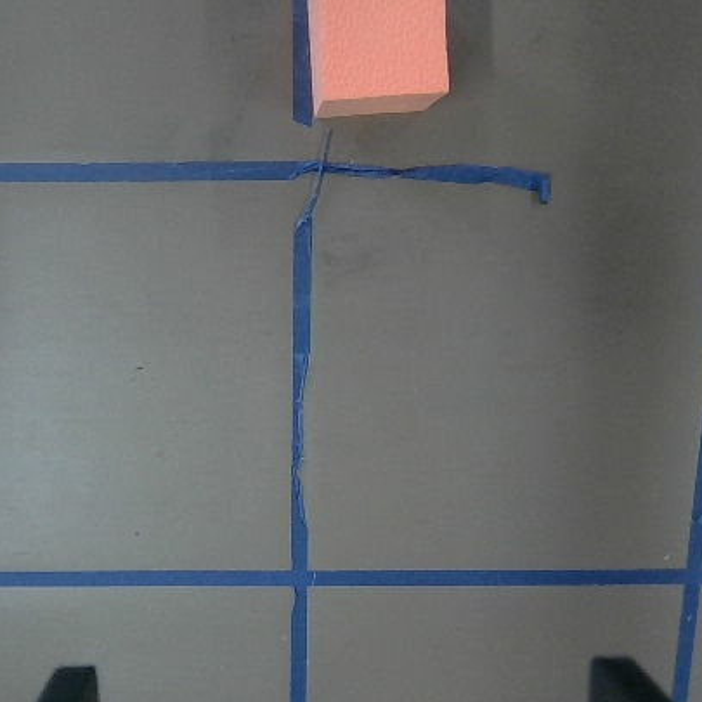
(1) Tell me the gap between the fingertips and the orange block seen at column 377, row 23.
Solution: Estimated at 30.7 centimeters.
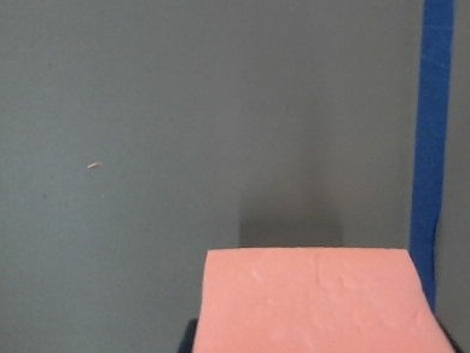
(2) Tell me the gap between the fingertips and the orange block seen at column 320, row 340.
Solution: Estimated at 3.8 centimeters.
